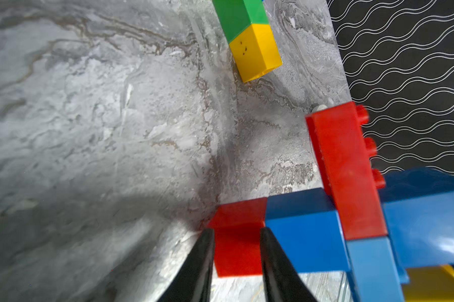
Please say if the blue brick at x=301, y=214 is on the left or right of the tool. Reply in plain English.
Answer: The blue brick at x=301, y=214 is positioned to the gripper's right.
How much do I need to move up or down, in my own frame, to center the gripper on the blue brick at x=301, y=214, in inches? Reply in plain English.
Answer: On the wrist cam picture, the blue brick at x=301, y=214 is away from where the fingers aim, vertically, by 0.6 in up.
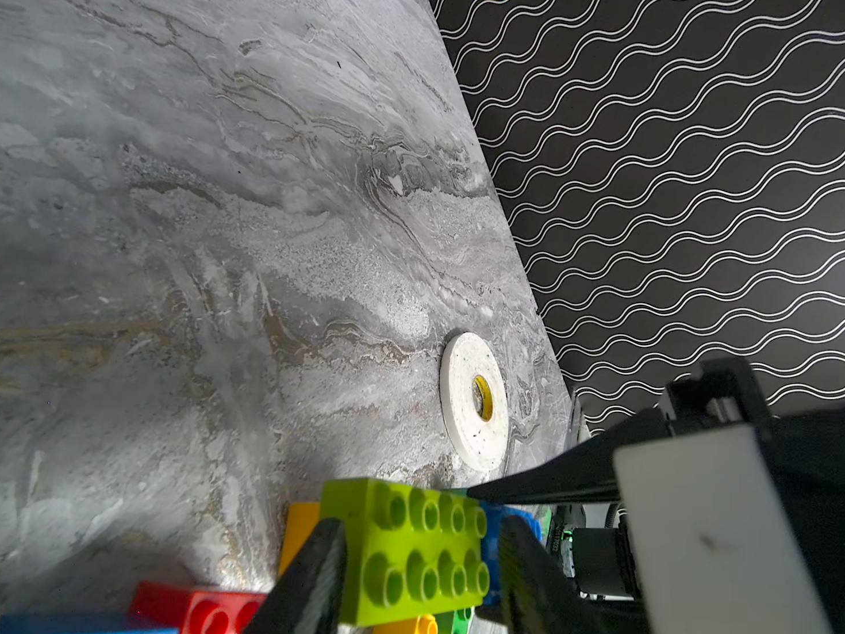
Please say if the white tape roll is on the left or right of the tool. Reply in plain English.
Answer: The white tape roll is positioned to the gripper's right.
How much do I need to move up or down, in my own frame, to center the gripper on the lime brick at x=417, y=569, in inches? Reply in plain English.
Answer: On the wrist cam picture, the lime brick at x=417, y=569 is away from where the fingers aim, vertically, by 0.8 in down.
